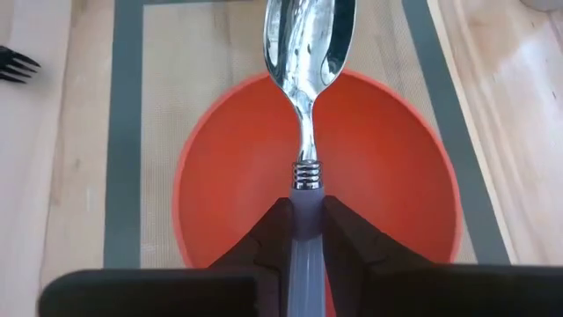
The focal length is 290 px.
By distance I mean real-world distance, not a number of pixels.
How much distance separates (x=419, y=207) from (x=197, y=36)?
22.2 cm

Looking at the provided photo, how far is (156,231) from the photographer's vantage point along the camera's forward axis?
202 millimetres

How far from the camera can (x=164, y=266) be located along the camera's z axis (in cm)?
19.7

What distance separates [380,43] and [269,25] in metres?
0.196

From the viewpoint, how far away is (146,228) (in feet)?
0.665

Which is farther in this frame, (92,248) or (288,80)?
(92,248)

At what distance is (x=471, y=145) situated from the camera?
0.784 feet

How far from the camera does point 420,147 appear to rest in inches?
6.57

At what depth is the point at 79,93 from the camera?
0.226 metres

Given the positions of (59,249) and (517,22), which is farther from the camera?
(517,22)

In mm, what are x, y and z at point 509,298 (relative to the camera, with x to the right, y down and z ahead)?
(29, 17, 35)

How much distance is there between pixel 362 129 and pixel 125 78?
7.61 inches

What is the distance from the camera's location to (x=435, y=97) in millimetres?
249

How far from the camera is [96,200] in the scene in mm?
205

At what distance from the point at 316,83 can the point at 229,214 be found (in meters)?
0.113

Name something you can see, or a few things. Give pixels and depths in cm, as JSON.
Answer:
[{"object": "spoon", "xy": [307, 53], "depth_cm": 10.1}]

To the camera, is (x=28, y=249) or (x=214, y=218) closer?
(x=214, y=218)

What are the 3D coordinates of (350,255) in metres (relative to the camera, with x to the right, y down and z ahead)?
(0.018, 0.024, 0.070)
